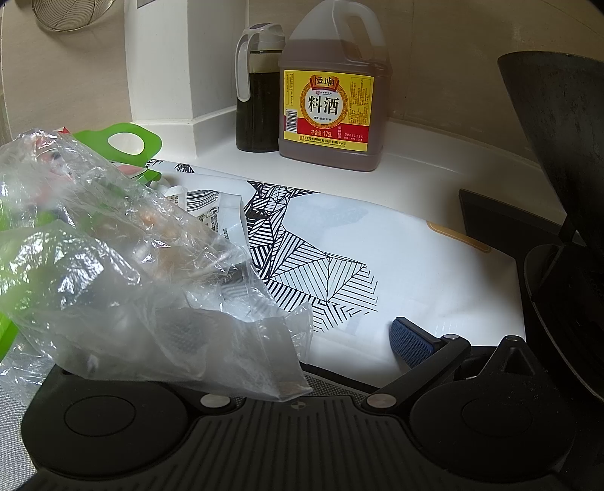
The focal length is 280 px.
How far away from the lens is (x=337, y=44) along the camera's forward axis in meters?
0.263

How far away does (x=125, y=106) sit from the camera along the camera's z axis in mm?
366

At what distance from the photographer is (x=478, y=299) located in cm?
14.6

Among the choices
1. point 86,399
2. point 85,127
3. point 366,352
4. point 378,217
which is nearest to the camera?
point 86,399

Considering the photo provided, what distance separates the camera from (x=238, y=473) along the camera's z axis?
1.41 inches

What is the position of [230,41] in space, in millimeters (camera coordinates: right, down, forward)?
(-114, -340, 351)

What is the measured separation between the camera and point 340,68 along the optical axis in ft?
0.902

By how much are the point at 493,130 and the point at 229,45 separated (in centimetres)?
43.4

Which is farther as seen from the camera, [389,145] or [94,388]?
[389,145]

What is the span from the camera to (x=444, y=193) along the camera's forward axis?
32.0cm

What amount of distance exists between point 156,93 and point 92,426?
455 millimetres

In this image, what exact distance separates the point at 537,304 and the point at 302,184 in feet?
0.887

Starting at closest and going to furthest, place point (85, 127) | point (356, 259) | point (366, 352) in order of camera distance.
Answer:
point (366, 352) → point (356, 259) → point (85, 127)

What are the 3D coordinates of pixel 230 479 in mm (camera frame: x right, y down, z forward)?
(-12, 37, 34)

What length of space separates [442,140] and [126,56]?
52.9 centimetres

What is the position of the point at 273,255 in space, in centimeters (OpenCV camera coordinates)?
(-1.9, 0.1, 18.6)

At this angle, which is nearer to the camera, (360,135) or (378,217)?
(378,217)

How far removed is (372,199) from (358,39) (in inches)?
7.83

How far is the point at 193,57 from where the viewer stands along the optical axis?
1.000ft

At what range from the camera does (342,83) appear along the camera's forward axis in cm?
28.5

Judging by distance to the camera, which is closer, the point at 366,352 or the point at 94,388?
the point at 94,388

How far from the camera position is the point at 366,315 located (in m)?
0.147

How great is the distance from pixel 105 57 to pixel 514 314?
0.580 m
